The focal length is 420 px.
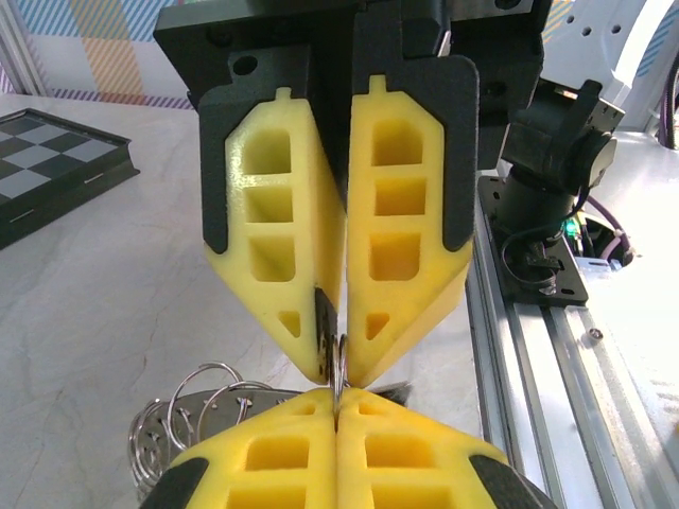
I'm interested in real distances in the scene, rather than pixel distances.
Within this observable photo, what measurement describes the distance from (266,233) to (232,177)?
0.050 feet

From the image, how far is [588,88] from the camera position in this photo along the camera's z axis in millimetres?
296

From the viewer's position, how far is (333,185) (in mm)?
113

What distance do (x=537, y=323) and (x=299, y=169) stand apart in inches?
12.11

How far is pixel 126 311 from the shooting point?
0.33 meters

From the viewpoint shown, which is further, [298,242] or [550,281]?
[550,281]

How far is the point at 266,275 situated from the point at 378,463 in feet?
0.15

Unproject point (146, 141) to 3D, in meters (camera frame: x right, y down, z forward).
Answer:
(-0.252, -0.154, 0.559)

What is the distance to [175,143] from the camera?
1.824 feet

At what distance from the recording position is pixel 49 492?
0.754 ft

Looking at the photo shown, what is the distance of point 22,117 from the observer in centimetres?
50.8

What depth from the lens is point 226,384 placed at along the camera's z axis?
285 mm

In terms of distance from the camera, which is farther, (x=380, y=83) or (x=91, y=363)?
(x=91, y=363)

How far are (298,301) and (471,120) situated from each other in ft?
0.17

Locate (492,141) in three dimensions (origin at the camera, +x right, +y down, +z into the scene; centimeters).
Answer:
(4.9, -3.5, 12.8)

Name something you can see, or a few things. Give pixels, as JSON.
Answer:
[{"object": "keyring", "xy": [341, 362]}]

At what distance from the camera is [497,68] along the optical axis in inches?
4.34
